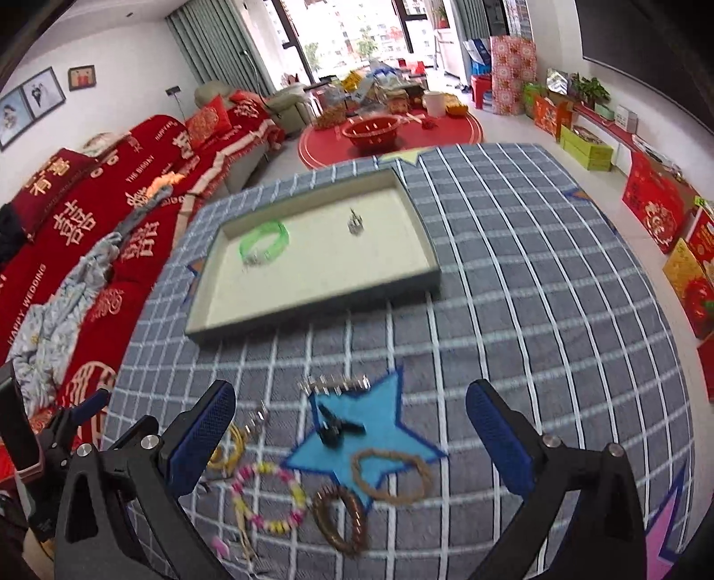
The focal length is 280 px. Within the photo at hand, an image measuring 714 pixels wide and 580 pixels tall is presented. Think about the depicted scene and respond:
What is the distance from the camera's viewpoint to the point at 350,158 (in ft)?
2.42

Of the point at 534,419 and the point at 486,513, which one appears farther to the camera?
the point at 534,419

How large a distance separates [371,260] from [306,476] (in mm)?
226

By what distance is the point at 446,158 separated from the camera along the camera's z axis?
1.300ft

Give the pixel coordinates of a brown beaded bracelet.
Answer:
[341, 520]

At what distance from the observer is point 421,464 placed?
17.4 cm

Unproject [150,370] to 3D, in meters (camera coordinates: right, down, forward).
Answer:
(-0.287, 0.095, 0.311)

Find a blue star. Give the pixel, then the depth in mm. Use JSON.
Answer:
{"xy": [370, 426], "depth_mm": 204}

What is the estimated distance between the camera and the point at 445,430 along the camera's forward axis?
0.18 metres

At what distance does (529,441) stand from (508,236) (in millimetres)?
274

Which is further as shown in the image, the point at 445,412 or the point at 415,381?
the point at 415,381

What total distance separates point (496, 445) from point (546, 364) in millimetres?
161

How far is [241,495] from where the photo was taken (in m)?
0.19

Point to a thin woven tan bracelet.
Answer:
[392,475]

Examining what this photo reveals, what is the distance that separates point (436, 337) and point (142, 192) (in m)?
1.84

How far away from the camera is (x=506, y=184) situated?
12.75 inches

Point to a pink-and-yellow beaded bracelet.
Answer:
[270,497]

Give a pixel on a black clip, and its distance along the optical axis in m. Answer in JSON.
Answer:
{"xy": [334, 428], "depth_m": 0.195}

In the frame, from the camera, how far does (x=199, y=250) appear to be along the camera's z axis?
445 millimetres

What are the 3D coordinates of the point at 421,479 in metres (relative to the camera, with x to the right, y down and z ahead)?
(0.053, 0.128, 0.168)

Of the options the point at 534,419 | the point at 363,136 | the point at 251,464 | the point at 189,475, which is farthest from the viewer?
the point at 363,136

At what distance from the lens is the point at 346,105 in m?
1.00
